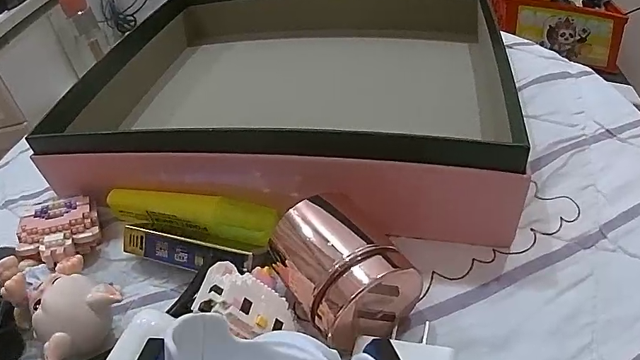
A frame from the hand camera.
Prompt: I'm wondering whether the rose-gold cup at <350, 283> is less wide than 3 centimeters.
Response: No

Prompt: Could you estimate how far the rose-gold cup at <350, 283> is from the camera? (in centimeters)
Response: I'd estimate 15.3 centimeters.

